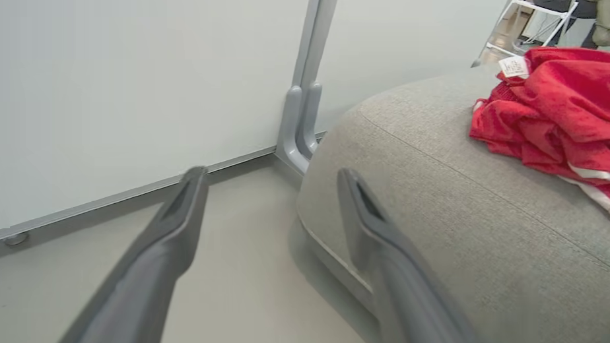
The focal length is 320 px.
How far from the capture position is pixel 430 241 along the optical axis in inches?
15.95

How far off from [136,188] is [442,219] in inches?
20.24

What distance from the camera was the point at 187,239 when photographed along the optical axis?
0.272 ft

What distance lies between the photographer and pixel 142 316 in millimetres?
62

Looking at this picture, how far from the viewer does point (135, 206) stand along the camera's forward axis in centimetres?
64.2

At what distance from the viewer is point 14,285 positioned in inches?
17.90

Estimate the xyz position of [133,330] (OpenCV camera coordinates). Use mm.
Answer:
(-33, 31, 59)

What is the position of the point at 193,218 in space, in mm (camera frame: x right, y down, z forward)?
(-30, 13, 86)

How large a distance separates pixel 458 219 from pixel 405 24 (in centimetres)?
70.1

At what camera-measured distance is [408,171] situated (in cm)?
41.9

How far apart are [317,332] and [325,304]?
5.5cm

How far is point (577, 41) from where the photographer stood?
279.2 centimetres

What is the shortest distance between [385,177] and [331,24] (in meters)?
0.428

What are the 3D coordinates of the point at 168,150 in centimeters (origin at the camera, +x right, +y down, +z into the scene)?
(-25.8, -4.0, 58.5)

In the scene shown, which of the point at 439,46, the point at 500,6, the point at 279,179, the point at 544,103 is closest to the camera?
the point at 544,103

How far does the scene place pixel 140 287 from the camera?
2.57 inches

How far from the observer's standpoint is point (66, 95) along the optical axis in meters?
0.405

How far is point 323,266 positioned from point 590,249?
1.351 ft

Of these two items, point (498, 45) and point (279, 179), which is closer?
point (279, 179)

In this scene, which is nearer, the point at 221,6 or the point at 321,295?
the point at 221,6

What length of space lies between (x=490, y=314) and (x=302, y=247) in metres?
0.365

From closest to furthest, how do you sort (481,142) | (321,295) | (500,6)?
(481,142)
(321,295)
(500,6)

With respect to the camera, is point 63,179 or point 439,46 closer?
point 63,179
